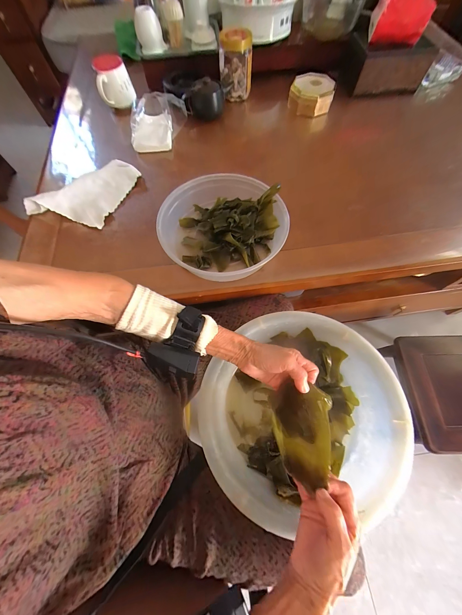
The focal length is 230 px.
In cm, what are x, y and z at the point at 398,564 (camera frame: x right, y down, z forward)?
(48.0, 73.7, 65.7)

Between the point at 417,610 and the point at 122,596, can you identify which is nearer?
the point at 122,596

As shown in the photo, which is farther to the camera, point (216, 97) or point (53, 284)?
point (216, 97)

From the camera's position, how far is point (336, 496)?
28.4 cm

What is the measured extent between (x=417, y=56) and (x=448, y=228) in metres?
0.553

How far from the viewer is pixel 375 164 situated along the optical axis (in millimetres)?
598

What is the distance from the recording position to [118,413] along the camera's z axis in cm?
30.7

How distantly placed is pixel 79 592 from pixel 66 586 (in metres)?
0.016

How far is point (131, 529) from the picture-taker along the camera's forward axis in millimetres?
297

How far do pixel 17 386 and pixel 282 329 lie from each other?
0.383 meters

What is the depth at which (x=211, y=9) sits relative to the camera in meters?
0.708

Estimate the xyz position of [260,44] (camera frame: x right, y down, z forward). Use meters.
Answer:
(0.091, -0.805, 0.701)

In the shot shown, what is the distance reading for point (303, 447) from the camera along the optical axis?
0.315 m

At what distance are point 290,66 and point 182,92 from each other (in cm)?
39.2

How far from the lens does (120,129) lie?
712mm

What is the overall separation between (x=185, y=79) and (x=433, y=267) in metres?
0.811

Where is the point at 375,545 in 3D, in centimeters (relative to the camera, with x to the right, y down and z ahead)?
(41.1, 67.9, 65.3)

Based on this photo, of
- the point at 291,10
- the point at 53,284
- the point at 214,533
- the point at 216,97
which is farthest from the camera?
the point at 291,10

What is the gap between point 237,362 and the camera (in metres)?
0.353

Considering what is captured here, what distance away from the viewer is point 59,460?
0.737ft

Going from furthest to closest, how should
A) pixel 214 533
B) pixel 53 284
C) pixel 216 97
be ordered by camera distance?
pixel 216 97, pixel 214 533, pixel 53 284

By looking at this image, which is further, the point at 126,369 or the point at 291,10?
the point at 291,10

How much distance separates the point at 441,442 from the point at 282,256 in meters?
0.572
